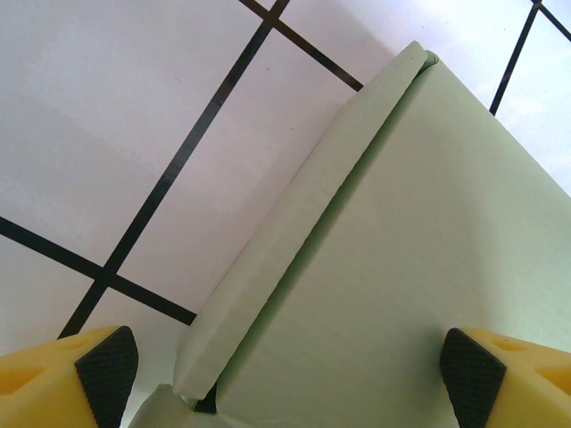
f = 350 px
How far is the spot at (363, 255) from me, looking through this camera?
~8.9 centimeters
camera to the spot at (19, 23) distance pls
~9.7 centimeters
Need depth of the spot at (55, 271) from the camera.
~9.6 centimeters
How far is the spot at (367, 305) located from the spot at (363, 255)?
~1.3 centimeters
